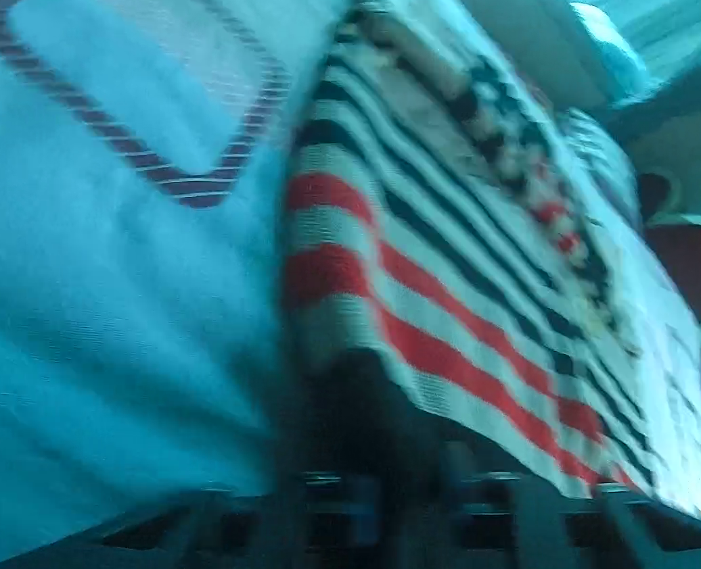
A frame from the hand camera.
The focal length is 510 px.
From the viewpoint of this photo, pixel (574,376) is 28.0 centimeters away.
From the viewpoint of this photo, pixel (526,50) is 193.2 centimeters away.
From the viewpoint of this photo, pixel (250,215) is 14.6 centimeters away.
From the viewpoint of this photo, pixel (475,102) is 30.4 centimeters away.
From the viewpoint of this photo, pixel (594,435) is 26.6 centimeters away.
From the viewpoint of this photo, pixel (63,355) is 8.9 centimeters away.
